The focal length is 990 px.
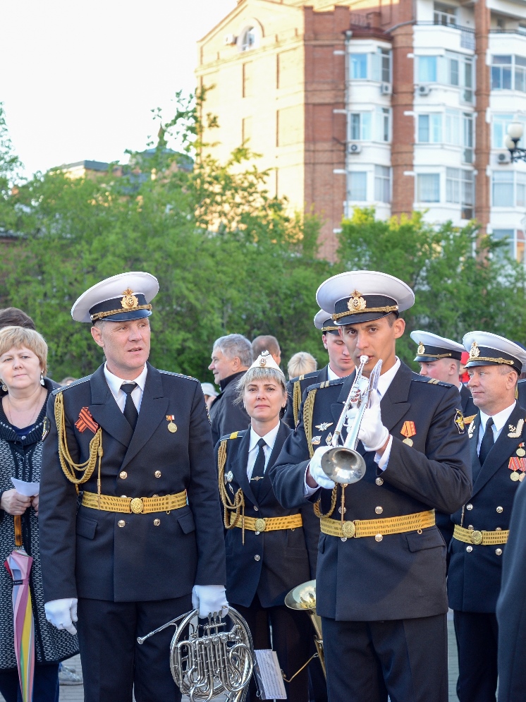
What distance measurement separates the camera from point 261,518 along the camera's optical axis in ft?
20.5

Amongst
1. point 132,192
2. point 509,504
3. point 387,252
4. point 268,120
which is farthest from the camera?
point 268,120

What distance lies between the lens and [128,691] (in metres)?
4.94

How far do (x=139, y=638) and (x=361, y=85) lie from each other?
45760mm

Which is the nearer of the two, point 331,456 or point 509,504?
point 331,456

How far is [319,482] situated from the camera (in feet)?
13.5

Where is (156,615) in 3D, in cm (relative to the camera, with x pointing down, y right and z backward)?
(132, -54, -495)

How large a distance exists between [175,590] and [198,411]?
931 mm

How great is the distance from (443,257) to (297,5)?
719 inches

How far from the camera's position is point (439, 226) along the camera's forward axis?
47375mm

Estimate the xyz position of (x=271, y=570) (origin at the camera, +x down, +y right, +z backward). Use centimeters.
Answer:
(136, 5, -615)

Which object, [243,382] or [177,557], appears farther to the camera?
[243,382]

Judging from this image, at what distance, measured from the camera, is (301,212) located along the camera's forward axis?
44.2 metres

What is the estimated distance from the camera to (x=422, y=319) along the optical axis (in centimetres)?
4025

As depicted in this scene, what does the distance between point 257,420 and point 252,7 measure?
159 feet

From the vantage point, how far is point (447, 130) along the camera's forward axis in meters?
49.3

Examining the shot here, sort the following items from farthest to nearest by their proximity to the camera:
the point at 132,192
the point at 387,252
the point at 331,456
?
the point at 387,252
the point at 132,192
the point at 331,456

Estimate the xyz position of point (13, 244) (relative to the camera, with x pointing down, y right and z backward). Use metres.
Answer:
(-2.90, -6.80, -26.88)

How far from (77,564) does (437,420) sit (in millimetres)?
1939

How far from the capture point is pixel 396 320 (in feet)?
15.1

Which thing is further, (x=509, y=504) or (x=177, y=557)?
(x=509, y=504)

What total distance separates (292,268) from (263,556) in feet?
103

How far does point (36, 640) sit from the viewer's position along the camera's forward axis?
5.51 meters
